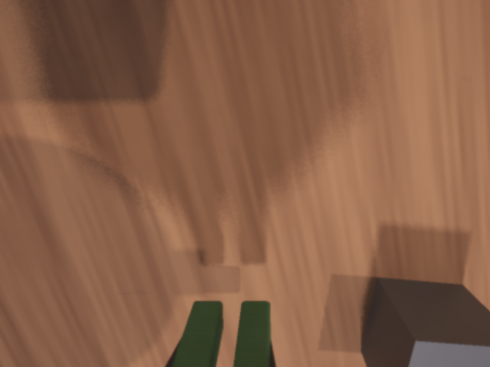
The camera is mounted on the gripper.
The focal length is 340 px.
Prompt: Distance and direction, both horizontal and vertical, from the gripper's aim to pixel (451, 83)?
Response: 6.3 cm to the right, 6.3 cm up

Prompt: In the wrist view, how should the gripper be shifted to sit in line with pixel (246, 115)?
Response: 0.4 cm to the right, 5.4 cm up

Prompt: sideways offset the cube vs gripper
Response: 5.5 cm to the right

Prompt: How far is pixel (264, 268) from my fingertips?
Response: 2.0 cm

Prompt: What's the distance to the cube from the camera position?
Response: 9.2 cm

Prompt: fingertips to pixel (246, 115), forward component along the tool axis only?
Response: 1.8 cm

